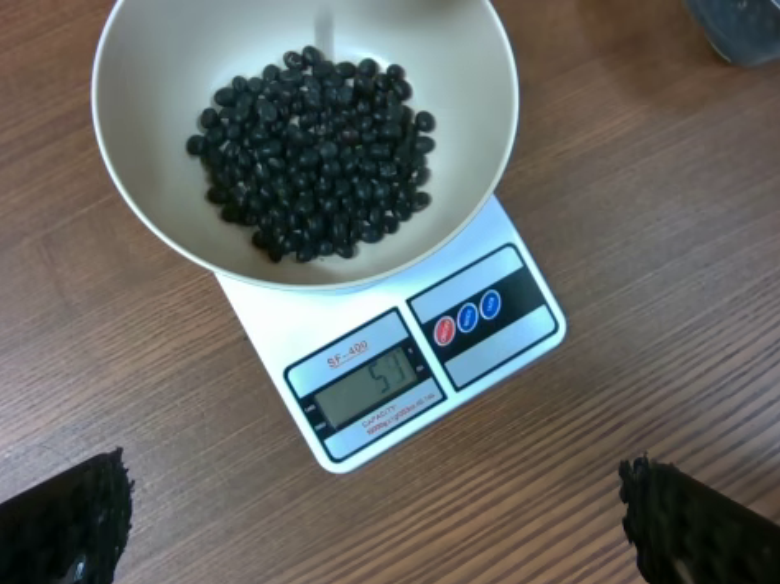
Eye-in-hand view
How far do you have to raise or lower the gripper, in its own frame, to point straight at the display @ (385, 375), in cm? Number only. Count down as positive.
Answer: 9
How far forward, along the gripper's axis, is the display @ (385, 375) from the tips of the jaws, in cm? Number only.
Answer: 16
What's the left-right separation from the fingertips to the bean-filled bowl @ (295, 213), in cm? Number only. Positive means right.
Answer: -5
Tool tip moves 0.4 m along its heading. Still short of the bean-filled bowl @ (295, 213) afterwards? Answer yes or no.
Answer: no
